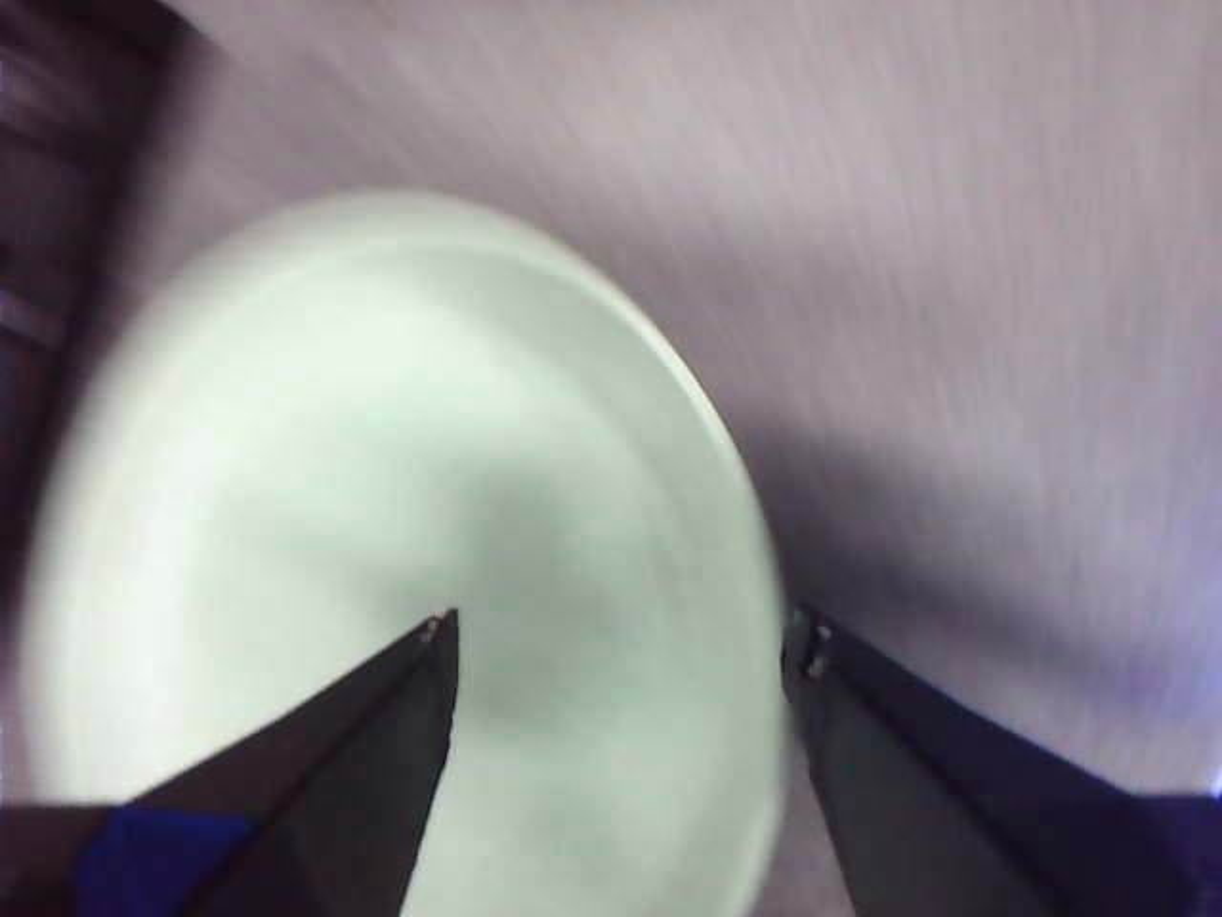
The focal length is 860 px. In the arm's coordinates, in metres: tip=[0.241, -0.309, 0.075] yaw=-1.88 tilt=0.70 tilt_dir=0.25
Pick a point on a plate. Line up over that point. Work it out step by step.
Plate: pixel (401, 572)
Where the gripper would land: (734, 639)
Error right in the image ≈ -0.085 m
Error up in the image ≈ 0.018 m
Image right, in the arm's axes = (cos(yaw), sin(yaw)) = (cos(-1.88), sin(-1.88)) = (-0.304, -0.953)
Image up, in the arm's axes = (-sin(yaw), cos(yaw)) = (0.953, -0.304)
Move = error right × image right + error up × image up = -0.085 × (-0.304, -0.953) + 0.018 × (0.953, -0.304) = (0.043, 0.076) m
Target = tip + move = (0.241, -0.309) + (0.043, 0.076) = (0.284, -0.233) m
Distance to move = √(0.043² + 0.076²) = 0.087 m
Lined up before the move (within 0.02 m)? 0.087 ≥ 0.02, so no
